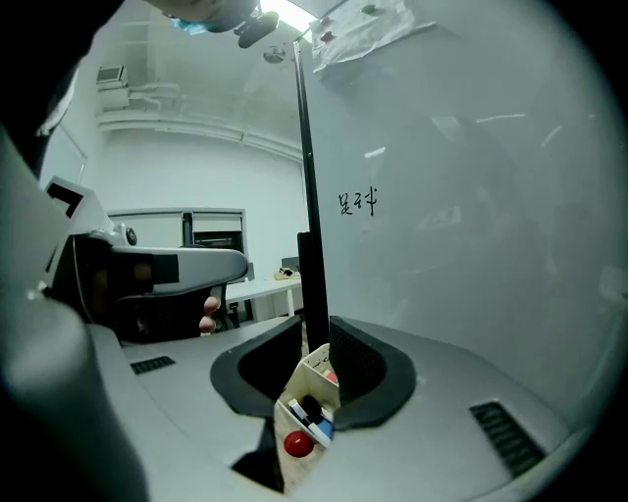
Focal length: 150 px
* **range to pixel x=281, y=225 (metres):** 2.411
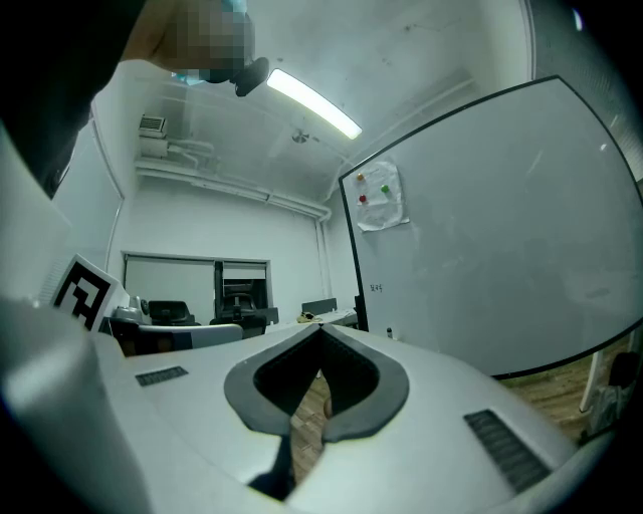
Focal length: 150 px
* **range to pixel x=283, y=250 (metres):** 2.718
